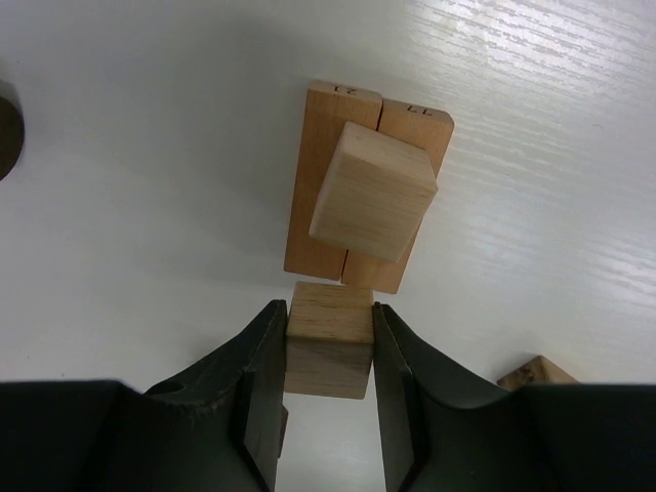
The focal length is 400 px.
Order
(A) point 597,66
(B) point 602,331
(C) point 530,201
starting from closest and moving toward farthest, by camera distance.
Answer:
(A) point 597,66, (C) point 530,201, (B) point 602,331

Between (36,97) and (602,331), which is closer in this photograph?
(36,97)

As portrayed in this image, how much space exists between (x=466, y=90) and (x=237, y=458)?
12.7 centimetres

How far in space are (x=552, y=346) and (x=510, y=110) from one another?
0.123m

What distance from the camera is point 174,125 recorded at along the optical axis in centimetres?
15.0

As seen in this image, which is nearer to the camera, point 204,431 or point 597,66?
point 204,431

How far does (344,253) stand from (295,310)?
0.036 meters

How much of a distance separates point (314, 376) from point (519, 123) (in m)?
0.112

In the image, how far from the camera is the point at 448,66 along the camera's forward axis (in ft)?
0.432

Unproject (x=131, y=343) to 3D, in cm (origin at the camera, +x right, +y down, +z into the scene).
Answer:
(-11.3, 5.2, 22.2)

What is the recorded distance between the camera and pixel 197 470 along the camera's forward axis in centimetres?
5.7

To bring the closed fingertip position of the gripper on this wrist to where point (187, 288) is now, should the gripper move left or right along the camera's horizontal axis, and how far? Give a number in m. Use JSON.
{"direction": "left", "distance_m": 0.069}

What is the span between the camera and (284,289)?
0.191 metres

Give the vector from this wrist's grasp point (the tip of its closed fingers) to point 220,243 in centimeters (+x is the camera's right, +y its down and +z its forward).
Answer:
(-4.8, -2.5, 3.0)

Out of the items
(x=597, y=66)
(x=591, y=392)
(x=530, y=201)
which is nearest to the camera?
(x=591, y=392)

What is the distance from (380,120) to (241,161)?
0.057 meters

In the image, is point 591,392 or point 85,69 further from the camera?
point 85,69

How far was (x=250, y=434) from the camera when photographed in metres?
0.078

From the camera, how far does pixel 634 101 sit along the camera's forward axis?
0.133m

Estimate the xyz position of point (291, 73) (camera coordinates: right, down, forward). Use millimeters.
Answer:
(-15, -60, 137)

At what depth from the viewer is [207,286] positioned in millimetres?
194

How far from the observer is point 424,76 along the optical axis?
0.439 ft

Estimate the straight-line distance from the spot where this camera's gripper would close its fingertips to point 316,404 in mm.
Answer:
115

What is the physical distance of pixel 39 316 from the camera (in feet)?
0.705

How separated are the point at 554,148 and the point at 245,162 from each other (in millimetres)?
114

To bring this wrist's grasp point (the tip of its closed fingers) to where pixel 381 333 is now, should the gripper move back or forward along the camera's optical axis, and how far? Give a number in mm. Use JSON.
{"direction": "back", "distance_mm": 35}

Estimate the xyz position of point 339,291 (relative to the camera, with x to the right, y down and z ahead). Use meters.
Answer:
(0.002, 0.015, 0.146)
